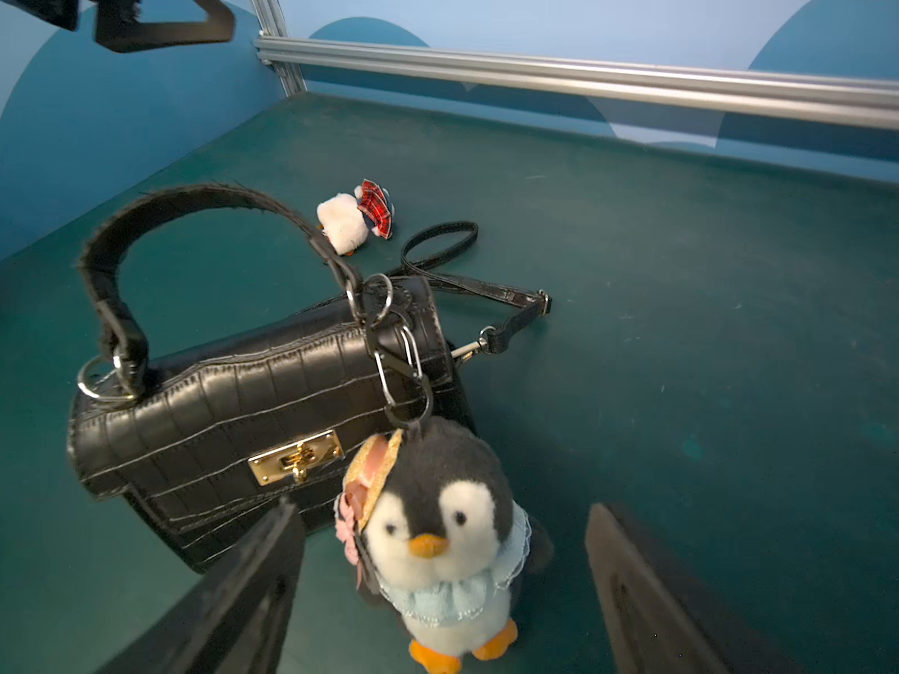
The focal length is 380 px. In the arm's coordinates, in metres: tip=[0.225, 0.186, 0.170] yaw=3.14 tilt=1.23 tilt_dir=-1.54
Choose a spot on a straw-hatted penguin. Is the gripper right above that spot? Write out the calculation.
Straw-hatted penguin: pixel (444, 549)
Where the gripper would land: (458, 609)
Gap right in the image ≈ -0.003 m
Gap up in the image ≈ 0.013 m
Image right, in the arm's axes = (cos(yaw), sin(yaw)) = (cos(3.14), sin(3.14)) = (-1.000, 0.002)
Image up, in the arm's axes = (-sin(yaw), cos(yaw)) = (-0.002, -1.000)
Move = gap right × image right + gap up × image up = -0.003 × (-1.000, 0.002) + 0.013 × (-0.002, -1.000) = (0.003, -0.013) m
New position = tip + move = (0.225, 0.186) + (0.003, -0.013) = (0.228, 0.173) m
Length of the move = √(0.003² + (-0.013)²) = 0.013 m
Lined up (within 0.02 m)? 0.013 < 0.02, so yes
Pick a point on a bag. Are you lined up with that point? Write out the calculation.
Bag: pixel (225, 420)
Where the gripper would land: (458, 609)
Gap right in the image ≈ -0.102 m
Gap up in the image ≈ 0.061 m
Image right, in the arm's axes = (cos(yaw), sin(yaw)) = (cos(3.14), sin(3.14)) = (-1.000, 0.002)
Image up, in the arm's axes = (-sin(yaw), cos(yaw)) = (-0.002, -1.000)
Move = gap right × image right + gap up × image up = -0.102 × (-1.000, 0.002) + 0.061 × (-0.002, -1.000) = (0.102, -0.061) m
New position = tip + move = (0.225, 0.186) + (0.102, -0.061) = (0.327, 0.125) m
Length of the move = √(0.102² + (-0.061)²) = 0.119 m
Lined up (within 0.02 m)? 0.119 ≥ 0.02, so no
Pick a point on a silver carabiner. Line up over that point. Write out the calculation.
Silver carabiner: pixel (401, 373)
Where the gripper would land: (458, 609)
Gap right in the image ≈ -0.020 m
Gap up in the image ≈ 0.075 m
Image right, in the arm's axes = (cos(yaw), sin(yaw)) = (cos(3.14), sin(3.14)) = (-1.000, 0.002)
Image up, in the arm's axes = (-sin(yaw), cos(yaw)) = (-0.002, -1.000)
Move = gap right × image right + gap up × image up = -0.020 × (-1.000, 0.002) + 0.075 × (-0.002, -1.000) = (0.020, -0.075) m
New position = tip + move = (0.225, 0.186) + (0.020, -0.075) = (0.245, 0.111) m
Length of the move = √(0.020² + (-0.075)²) = 0.078 m
Lined up before moving (within 0.02 m)? 0.078 ≥ 0.02, so no
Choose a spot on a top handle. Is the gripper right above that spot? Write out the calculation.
Top handle: pixel (177, 202)
Where the gripper would land: (458, 609)
Gap right in the image ≈ -0.110 m
Gap up in the image ≈ 0.119 m
Image right, in the arm's axes = (cos(yaw), sin(yaw)) = (cos(3.14), sin(3.14)) = (-1.000, 0.002)
Image up, in the arm's axes = (-sin(yaw), cos(yaw)) = (-0.002, -1.000)
Move = gap right × image right + gap up × image up = -0.110 × (-1.000, 0.002) + 0.119 × (-0.002, -1.000) = (0.110, -0.119) m
New position = tip + move = (0.225, 0.186) + (0.110, -0.119) = (0.335, 0.067) m
Length of the move = √(0.110² + (-0.119)²) = 0.162 m
Lined up (within 0.02 m)? 0.162 ≥ 0.02, so no
